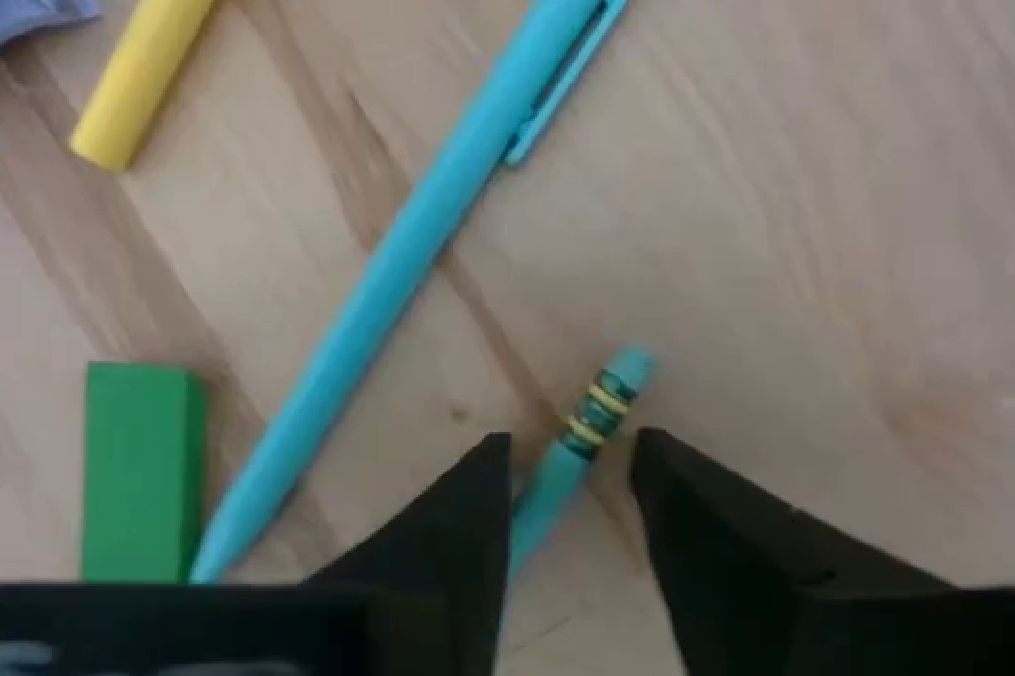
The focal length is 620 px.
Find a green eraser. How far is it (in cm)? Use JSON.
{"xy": [142, 396], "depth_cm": 10.7}
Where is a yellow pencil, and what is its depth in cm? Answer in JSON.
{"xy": [152, 77], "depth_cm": 10.5}
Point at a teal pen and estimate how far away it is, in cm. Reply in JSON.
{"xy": [505, 118], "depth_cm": 10.1}
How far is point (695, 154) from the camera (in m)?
0.101
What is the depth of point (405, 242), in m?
0.103
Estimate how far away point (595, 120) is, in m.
0.102
